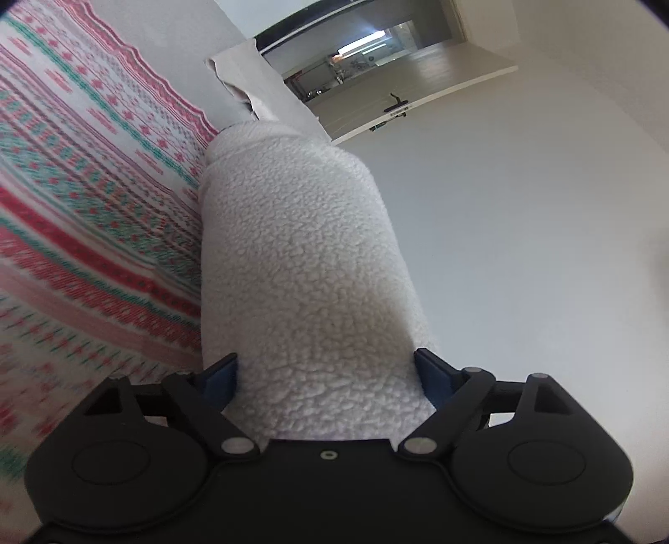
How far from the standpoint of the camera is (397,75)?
79.21 inches

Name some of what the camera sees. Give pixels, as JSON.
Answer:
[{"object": "thick white fleece garment", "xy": [301, 260]}, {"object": "open doorway", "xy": [376, 62]}]

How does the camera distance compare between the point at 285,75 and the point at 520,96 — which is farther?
the point at 285,75

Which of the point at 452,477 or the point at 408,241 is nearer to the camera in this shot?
the point at 452,477

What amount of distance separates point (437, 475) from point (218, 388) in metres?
0.091

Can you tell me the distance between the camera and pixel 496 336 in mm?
1206

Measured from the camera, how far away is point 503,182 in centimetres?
139.4

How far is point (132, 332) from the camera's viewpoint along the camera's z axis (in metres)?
0.198

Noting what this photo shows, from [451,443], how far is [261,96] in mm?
902

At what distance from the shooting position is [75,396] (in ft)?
0.442

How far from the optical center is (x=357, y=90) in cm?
214.1

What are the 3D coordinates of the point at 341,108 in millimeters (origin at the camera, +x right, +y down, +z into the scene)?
(123, -1338, 2101)

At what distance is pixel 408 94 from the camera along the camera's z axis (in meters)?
1.811

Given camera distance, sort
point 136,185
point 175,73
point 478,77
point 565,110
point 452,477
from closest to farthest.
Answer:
point 452,477 < point 136,185 < point 175,73 < point 565,110 < point 478,77

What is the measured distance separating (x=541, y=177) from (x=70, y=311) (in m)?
1.838

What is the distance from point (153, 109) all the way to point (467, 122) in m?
1.859

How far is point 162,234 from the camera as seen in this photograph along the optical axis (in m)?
0.266

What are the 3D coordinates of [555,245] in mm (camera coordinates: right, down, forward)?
(1091, -177, 1163)
